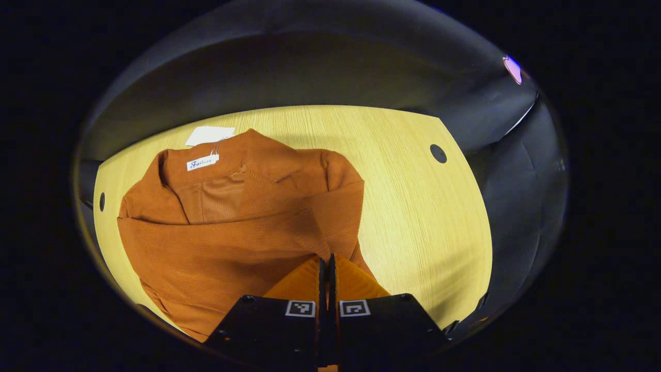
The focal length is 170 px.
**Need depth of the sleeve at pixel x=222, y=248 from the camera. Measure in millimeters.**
That's 152 millimeters.

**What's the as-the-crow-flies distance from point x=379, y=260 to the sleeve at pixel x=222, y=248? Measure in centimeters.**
My estimate is 20.3 centimeters.

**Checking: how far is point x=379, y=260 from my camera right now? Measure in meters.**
Point x=379, y=260 sits about 0.203 meters away.

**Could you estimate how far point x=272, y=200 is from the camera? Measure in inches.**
7.2 inches, roughly.

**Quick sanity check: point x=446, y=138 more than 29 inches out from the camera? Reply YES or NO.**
NO

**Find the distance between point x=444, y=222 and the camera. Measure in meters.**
Close to 0.245 meters.

